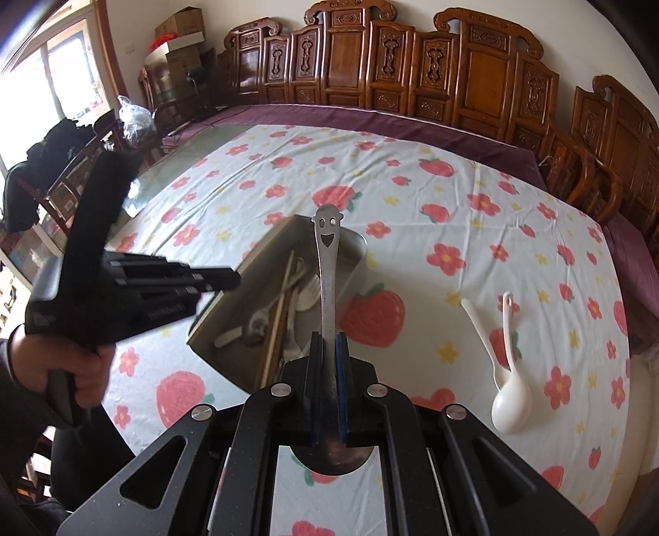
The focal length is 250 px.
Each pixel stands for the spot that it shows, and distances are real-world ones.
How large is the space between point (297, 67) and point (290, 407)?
5.315 ft

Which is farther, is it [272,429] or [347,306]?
[347,306]

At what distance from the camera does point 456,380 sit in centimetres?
23.1

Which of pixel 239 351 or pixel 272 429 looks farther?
pixel 239 351

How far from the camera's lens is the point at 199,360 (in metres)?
0.267

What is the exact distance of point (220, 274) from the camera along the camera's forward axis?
201mm

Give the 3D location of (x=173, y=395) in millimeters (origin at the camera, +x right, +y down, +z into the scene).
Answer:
(-186, 140, 240)

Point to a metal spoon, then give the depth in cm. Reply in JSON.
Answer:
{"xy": [327, 264], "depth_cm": 14.7}

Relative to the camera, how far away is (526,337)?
0.245m

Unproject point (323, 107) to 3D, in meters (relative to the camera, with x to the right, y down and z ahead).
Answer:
(-0.024, -0.882, 1.103)

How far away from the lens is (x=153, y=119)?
1125 mm

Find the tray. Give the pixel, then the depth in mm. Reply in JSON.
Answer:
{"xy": [230, 301], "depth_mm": 279}

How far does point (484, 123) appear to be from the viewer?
32.65 inches

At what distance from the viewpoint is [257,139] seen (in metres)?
0.635

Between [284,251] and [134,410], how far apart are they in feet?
1.011

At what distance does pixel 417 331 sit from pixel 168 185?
0.676 m

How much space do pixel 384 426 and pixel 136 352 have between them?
0.362 meters

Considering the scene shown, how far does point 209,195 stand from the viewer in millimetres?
479

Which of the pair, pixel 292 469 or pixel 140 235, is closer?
pixel 292 469
